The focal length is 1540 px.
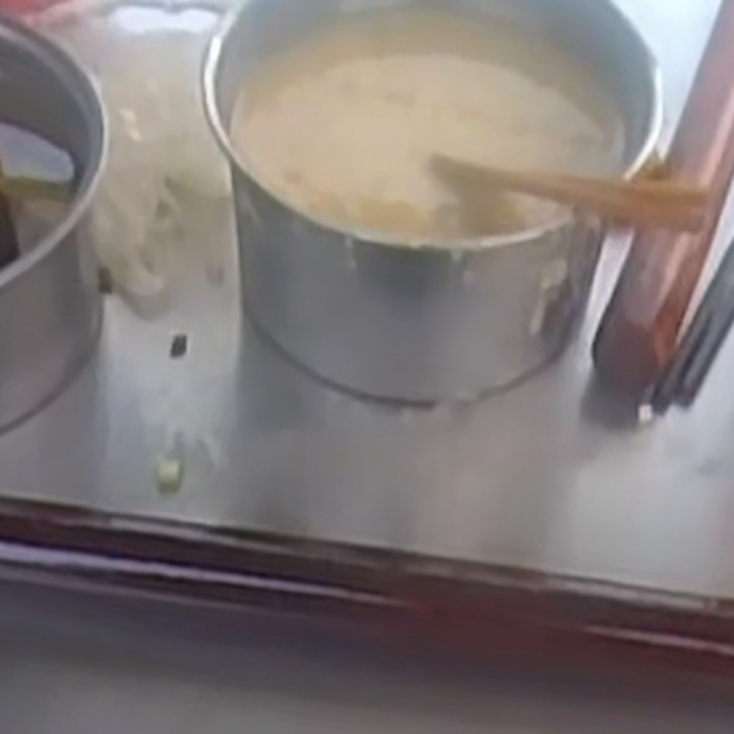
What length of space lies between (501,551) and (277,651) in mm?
175

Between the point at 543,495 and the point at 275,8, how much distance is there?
247mm

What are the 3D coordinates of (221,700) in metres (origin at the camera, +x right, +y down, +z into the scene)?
(-0.053, 0.121, 0.556)

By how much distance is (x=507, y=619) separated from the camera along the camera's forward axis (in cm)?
59.8

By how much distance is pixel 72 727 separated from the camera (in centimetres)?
54.4

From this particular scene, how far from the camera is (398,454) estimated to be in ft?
2.234

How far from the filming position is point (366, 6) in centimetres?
63.5

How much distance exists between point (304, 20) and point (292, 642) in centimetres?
25.2

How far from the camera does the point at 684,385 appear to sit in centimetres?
65.5

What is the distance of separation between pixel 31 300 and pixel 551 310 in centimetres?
20.8

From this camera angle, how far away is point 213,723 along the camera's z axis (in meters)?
0.550

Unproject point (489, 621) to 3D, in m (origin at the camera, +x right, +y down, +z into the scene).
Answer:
(0.047, 0.099, 0.597)

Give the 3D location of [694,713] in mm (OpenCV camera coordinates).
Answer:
(124, 131, 585)

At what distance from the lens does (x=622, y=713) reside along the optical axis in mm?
586

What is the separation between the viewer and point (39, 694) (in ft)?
1.804

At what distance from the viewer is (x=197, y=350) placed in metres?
0.685
